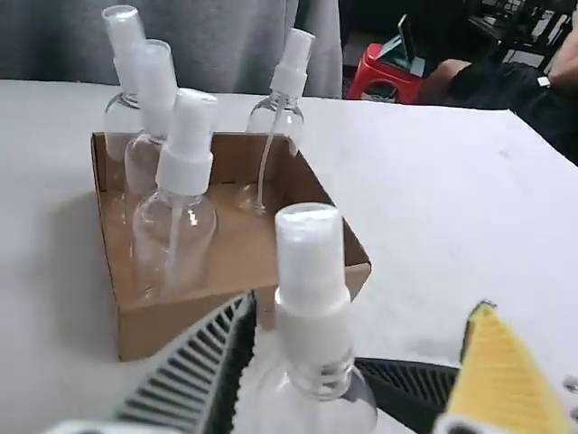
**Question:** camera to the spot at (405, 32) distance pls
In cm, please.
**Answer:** About 158.7 cm

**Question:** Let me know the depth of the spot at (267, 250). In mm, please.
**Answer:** About 327 mm

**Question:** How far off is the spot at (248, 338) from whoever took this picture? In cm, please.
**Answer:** About 11.1 cm

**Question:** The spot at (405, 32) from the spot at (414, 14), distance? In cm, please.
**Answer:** About 26.7 cm

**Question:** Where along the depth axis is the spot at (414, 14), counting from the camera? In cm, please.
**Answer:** About 177.8 cm

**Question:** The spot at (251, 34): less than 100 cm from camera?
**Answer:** Yes

